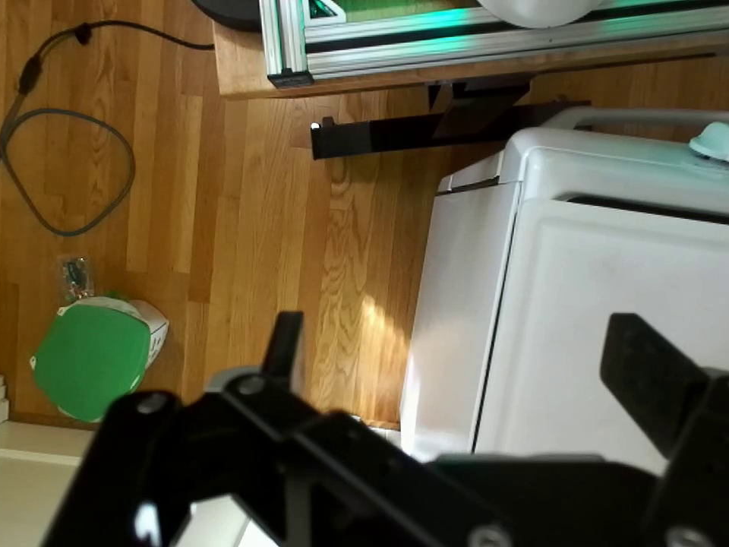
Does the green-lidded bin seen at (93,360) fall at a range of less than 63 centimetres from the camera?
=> no
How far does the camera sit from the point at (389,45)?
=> about 48.1 centimetres
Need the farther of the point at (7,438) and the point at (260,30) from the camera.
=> the point at (7,438)
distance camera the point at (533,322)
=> about 42.5 centimetres
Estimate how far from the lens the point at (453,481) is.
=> about 8.5 centimetres
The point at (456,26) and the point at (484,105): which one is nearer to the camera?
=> the point at (456,26)
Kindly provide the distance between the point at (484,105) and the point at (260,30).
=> about 54.5 centimetres
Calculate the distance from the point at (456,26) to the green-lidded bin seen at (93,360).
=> about 103.6 centimetres
